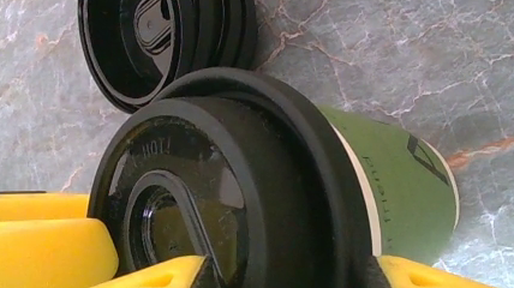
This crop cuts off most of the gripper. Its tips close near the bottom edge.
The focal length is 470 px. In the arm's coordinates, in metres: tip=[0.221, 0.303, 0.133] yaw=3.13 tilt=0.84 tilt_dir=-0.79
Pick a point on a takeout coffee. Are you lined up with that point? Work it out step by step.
Takeout coffee: pixel (251, 202)
Where the gripper would land if lowered straight down: (292, 277)
Gap right in the image ~ -0.005 m
Gap up in the image ~ 0.015 m
Image right, in the arm's axes = (cos(yaw), sin(yaw)) = (cos(3.13), sin(3.13)) = (-1.000, 0.012)
Image up, in the arm's axes = (-sin(yaw), cos(yaw)) = (-0.012, -1.000)
Move = gap right * image right + gap up * image up = -0.005 * (-1.000, 0.012) + 0.015 * (-0.012, -1.000) = (0.005, -0.015) m
Target = tip + move = (0.221, 0.303) + (0.005, -0.015) = (0.226, 0.288) m
Length of the move = sqrt(0.005**2 + (-0.015)**2) = 0.016 m
Lined up (within 0.02 m)? 0.016 < 0.02, so yes
